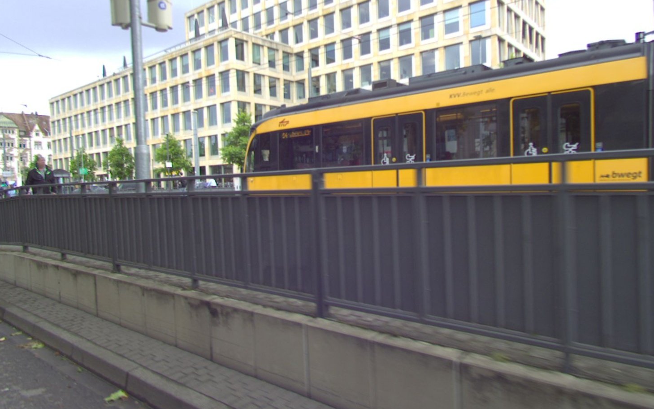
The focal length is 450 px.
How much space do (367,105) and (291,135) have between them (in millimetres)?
2854

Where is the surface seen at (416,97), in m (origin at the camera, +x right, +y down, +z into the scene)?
(2.19, -2.54, 10.95)

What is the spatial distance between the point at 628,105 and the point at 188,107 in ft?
186

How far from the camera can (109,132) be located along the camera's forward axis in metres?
73.8

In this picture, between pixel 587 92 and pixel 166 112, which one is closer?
pixel 587 92

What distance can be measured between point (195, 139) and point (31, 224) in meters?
44.3

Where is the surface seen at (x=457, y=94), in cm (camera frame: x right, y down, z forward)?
(300, -247, 1031)

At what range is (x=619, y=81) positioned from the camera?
8.41m

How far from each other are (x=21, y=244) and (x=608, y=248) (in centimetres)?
722

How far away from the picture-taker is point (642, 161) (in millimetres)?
8227

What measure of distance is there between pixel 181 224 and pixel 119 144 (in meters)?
61.5

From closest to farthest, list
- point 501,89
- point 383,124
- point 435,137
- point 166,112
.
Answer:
point 501,89 → point 435,137 → point 383,124 → point 166,112

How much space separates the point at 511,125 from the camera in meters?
9.60

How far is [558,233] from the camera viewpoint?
1.99 meters

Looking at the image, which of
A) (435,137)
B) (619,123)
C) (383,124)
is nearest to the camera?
(619,123)

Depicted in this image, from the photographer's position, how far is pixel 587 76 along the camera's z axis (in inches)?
343

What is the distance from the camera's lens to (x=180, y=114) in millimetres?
60087

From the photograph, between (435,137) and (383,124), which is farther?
(383,124)

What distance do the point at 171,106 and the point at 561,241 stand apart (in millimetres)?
65531

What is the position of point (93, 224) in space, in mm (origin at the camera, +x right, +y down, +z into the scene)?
(-2584, 217, 4876)

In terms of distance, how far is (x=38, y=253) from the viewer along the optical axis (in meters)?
6.18

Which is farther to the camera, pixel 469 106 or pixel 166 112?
pixel 166 112

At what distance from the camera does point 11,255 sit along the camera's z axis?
637 centimetres
